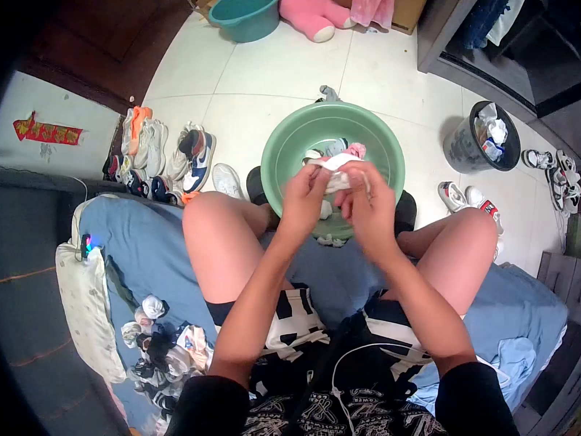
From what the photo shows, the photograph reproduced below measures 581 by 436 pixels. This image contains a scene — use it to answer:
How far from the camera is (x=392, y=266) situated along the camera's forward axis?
0.278 m

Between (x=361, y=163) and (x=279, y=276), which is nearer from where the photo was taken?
(x=361, y=163)

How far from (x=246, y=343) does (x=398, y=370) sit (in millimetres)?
311

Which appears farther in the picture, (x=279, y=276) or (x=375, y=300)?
(x=375, y=300)

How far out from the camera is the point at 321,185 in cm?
32.1

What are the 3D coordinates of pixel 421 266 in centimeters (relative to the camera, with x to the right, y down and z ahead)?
(24.3, 9.1, 36.0)

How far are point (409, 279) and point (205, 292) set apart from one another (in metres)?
0.344

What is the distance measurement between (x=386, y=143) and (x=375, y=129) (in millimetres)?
63

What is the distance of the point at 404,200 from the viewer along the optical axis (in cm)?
74.4

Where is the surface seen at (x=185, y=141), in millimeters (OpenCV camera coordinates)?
(-456, -322, 844)

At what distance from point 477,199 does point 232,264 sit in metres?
0.991

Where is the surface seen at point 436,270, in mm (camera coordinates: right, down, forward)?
(251, 90, 320)

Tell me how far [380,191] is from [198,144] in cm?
80.6

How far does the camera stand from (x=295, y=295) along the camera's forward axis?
426mm

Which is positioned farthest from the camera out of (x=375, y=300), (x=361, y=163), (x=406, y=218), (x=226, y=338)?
(x=406, y=218)

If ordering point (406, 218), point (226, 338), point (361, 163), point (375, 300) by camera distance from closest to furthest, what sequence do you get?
point (361, 163) → point (226, 338) → point (375, 300) → point (406, 218)

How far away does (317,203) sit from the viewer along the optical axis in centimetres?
32.0

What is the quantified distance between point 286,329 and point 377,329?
0.586ft

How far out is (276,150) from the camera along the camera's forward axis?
720 millimetres

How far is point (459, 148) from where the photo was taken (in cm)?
66.0

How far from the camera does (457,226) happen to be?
316 millimetres

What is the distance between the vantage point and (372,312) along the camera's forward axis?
409 mm
